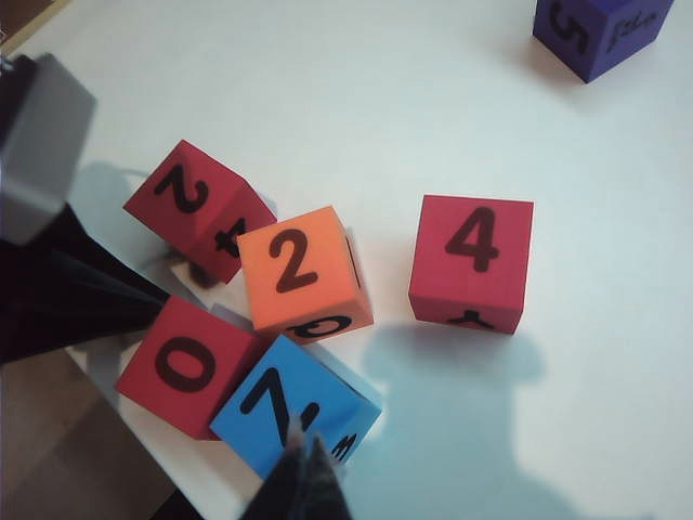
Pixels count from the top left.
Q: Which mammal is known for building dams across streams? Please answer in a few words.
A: The beaver
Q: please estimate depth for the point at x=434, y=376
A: roughly 253 mm
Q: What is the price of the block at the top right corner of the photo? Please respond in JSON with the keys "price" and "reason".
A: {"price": null, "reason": "The price cannot be determined from the photo."}
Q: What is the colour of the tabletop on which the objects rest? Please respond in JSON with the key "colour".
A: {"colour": "white"}
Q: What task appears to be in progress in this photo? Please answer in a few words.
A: Picking up or arranging blocks
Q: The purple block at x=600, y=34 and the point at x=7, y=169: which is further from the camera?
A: the purple block at x=600, y=34
